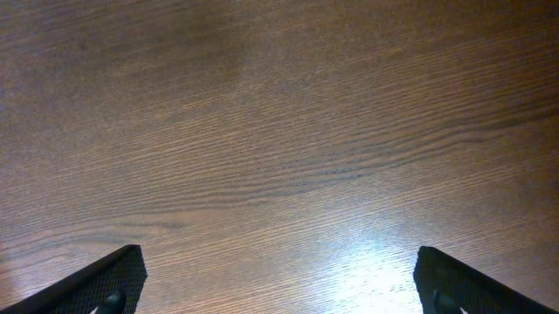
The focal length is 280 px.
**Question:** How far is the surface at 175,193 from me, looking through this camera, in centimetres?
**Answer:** Approximately 24.0cm.

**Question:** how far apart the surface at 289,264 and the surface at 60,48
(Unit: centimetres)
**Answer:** ~26.4cm

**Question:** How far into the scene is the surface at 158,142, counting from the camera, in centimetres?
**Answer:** Roughly 23.8cm.

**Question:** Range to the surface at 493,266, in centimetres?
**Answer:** Roughly 24.8cm from the viewpoint.

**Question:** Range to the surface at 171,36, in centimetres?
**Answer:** Maybe 23.3cm.

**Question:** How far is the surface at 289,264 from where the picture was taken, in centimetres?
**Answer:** Maybe 24.5cm.

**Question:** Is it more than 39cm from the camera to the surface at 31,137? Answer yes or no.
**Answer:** No

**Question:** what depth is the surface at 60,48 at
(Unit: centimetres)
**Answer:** I'd say 23.2cm.

